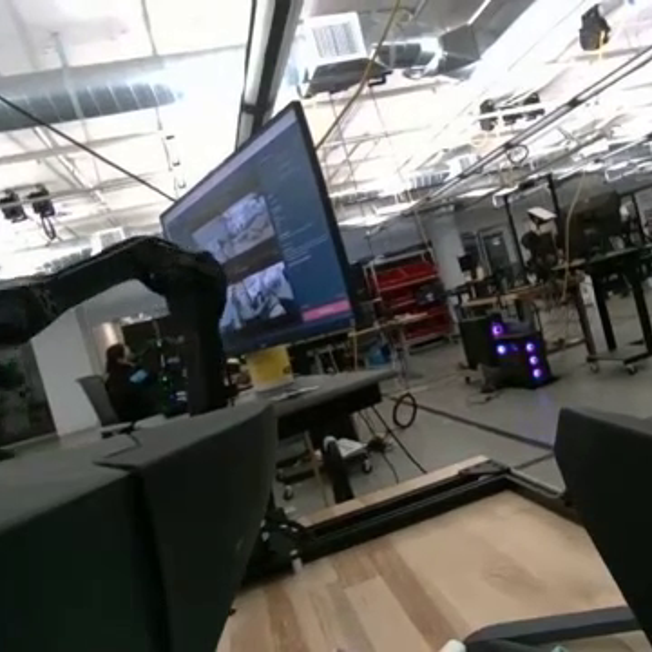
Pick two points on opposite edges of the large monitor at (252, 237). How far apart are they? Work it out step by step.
Actual span ≈ 43.2 cm
Endpoints: (229, 158), (284, 343)
Span in pixels = √((284 − 229)² + (343 − 158)²) = 193 px
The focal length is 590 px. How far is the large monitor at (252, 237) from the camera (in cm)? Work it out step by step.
Depth = focal length × actual span / span in pixels = 590 × 43.2 / 193 = 132.1 cm
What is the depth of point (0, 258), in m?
4.770
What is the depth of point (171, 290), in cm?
74.9
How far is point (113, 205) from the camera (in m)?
4.942
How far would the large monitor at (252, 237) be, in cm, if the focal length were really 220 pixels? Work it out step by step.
Depth = focal length × actual span / span in pixels = 220 × 43.2 / 193 = 49.2 cm
